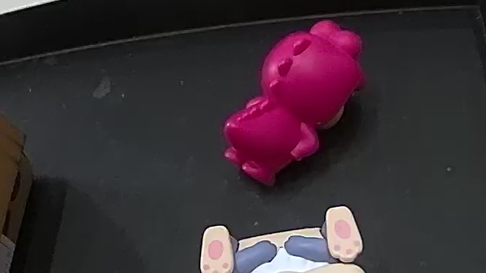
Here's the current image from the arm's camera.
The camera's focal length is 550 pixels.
the pink toy seen at <310, 76>, width
I need it in cm. Answer in JSON.
=> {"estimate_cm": 3.1}
I need the length of the pink toy seen at <310, 76>. I need it in cm. Answer in JSON.
=> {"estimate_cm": 6.4}
Length of the straight line joining the pink toy seen at <310, 76> and the tray seen at <122, 86> (cm)? Answer in JSON.
=> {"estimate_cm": 10.6}
When you look at this picture and think about how far things are from the camera, which would you say is nearer, the tray seen at <122, 86> or the pink toy seen at <310, 76>? Answer in JSON.
=> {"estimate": "pink toy"}
